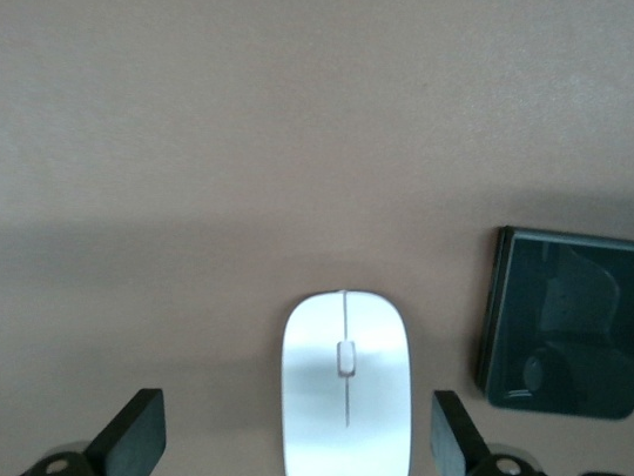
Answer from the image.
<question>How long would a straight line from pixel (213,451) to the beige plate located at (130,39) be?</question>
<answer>not in view</answer>
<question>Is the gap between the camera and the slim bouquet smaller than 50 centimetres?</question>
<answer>slim bouquet not found</answer>
